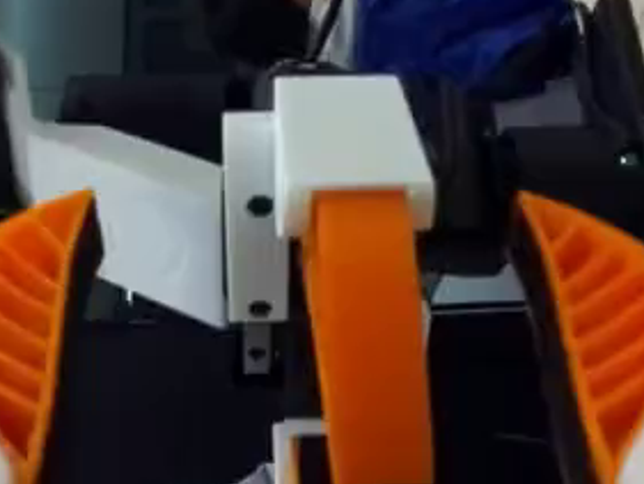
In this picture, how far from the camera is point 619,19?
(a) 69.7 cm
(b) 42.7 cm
b

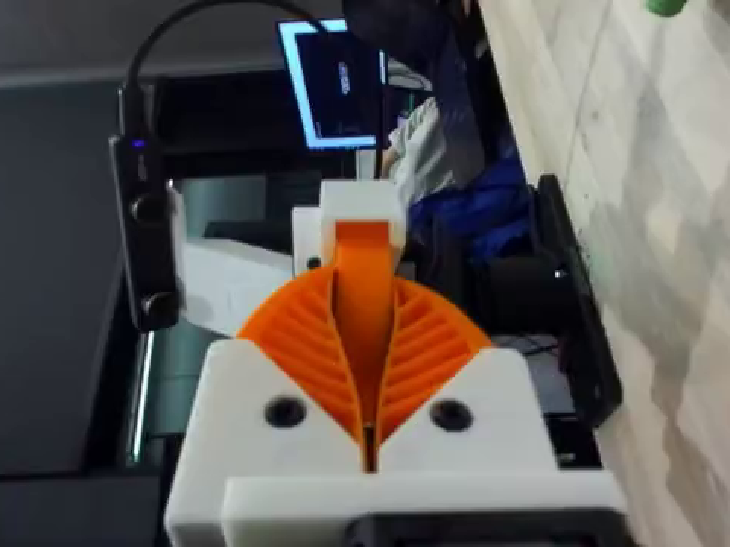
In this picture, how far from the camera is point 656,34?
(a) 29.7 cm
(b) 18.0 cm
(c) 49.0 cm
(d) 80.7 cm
a

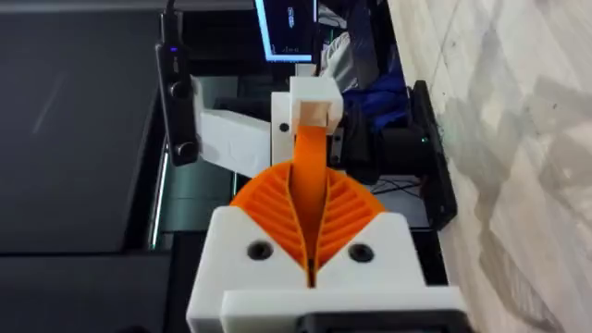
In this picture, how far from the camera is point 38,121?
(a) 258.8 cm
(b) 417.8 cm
a

